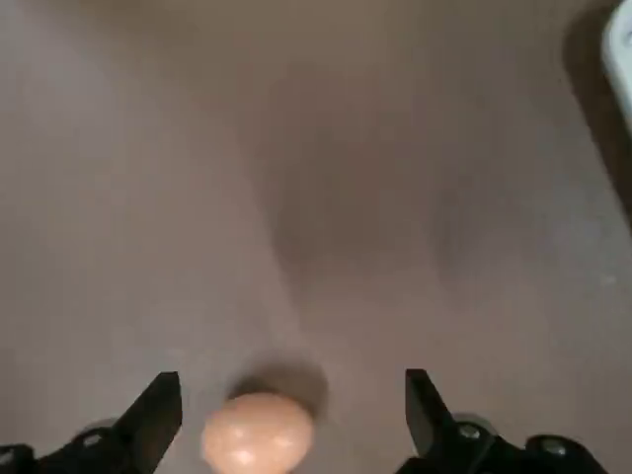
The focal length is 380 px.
the point at 308,289 camera range = 22 centimeters
the point at 581,355 camera range = 22 centimeters
the point at 392,391 camera range = 22 centimeters
the point at 440,24 camera range = 22 centimeters
the point at 143,371 camera range = 23 centimeters
